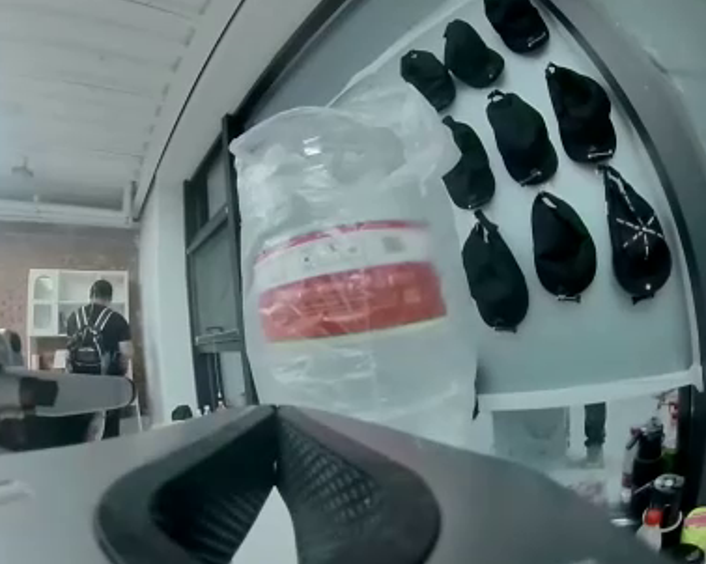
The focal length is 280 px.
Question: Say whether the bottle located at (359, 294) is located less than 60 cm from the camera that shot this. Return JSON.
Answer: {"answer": true}

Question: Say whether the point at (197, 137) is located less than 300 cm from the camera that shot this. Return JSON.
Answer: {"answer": true}

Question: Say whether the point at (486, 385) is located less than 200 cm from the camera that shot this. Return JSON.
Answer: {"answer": true}

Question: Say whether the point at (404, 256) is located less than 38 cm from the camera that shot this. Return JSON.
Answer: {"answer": true}

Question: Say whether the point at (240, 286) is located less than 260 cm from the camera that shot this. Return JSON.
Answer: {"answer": true}

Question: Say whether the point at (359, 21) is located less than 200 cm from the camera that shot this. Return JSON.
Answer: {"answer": true}

